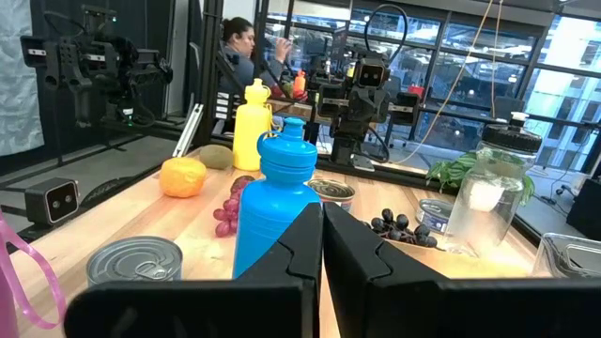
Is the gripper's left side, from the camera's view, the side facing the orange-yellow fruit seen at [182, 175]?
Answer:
yes
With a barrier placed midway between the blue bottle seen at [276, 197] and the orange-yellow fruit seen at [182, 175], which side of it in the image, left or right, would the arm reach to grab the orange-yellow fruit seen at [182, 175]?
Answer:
left
